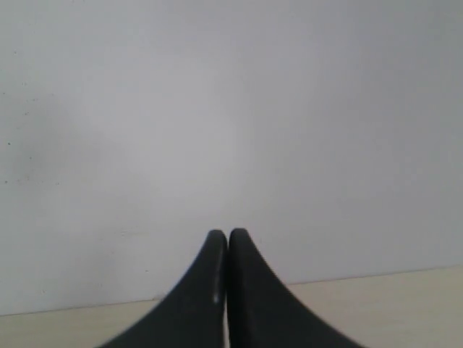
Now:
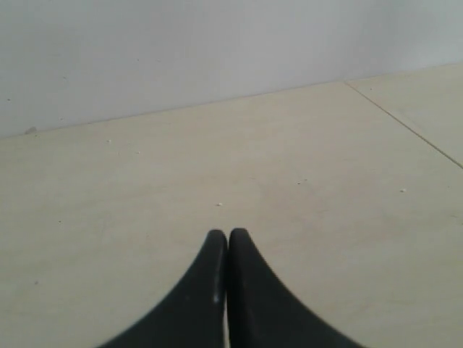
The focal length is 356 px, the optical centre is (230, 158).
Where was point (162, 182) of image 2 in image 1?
out of view
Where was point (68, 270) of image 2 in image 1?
out of view
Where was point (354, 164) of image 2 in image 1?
out of view
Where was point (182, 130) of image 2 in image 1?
hidden
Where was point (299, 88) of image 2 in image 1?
[416, 278]
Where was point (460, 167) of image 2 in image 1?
out of view
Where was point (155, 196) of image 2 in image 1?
out of view
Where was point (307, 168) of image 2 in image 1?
out of view
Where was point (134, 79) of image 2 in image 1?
hidden
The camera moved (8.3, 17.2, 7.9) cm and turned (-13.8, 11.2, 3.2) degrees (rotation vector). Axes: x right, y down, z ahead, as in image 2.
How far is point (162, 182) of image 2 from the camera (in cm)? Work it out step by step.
Same point in image 1: out of view, so can't triangulate
Estimated depth ≈ 47.5 cm
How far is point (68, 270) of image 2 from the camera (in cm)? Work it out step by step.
Same point in image 1: out of view, so can't triangulate
Estimated depth ≈ 36.1 cm
